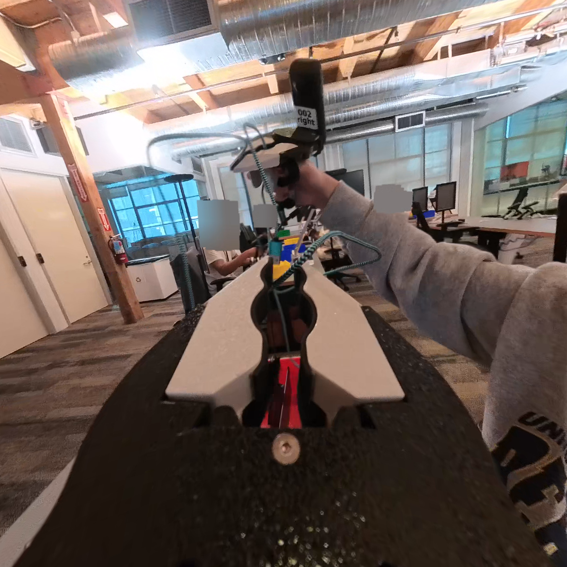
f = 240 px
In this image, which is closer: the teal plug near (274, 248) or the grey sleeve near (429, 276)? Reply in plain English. Of the two, the teal plug near (274, 248) and the grey sleeve near (429, 276), the one nearest the camera is the teal plug.
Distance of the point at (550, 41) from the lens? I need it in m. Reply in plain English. The distance between the lens and the point at (550, 41) is 3.64 meters.
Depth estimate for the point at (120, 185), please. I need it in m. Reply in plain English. The estimated depth of the point at (120, 185) from the camera is 4.99 meters.
